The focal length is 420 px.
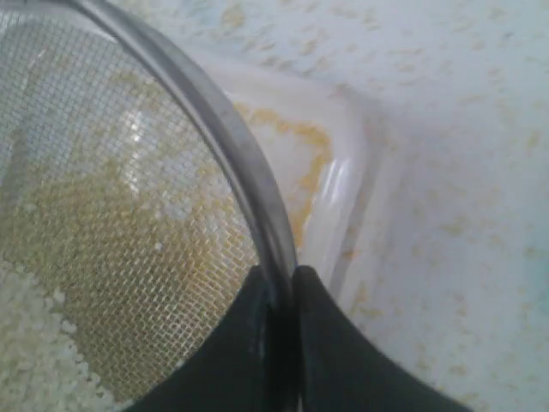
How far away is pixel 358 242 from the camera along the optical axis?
0.621 feet

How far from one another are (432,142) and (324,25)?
68 mm

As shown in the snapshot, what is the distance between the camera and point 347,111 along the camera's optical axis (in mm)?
183

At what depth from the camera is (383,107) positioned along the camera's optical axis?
0.181 metres

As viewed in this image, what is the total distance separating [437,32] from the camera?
6.93 inches

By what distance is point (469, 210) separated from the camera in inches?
7.16

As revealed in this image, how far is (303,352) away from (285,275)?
1.01 inches

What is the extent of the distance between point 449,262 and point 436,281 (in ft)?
0.034

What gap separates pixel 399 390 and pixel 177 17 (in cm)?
17.9

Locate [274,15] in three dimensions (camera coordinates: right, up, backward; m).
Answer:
(0.000, 0.076, -0.185)

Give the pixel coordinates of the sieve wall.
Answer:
[244,180]

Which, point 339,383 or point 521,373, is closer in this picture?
point 339,383

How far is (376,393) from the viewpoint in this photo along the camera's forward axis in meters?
0.062

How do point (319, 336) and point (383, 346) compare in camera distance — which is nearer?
point (319, 336)

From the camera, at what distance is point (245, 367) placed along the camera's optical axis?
0.233 ft

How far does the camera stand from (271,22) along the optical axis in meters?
0.186

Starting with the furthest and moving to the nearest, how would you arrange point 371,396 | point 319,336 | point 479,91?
point 479,91 → point 319,336 → point 371,396

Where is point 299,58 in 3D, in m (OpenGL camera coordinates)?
(0.011, 0.056, -0.184)
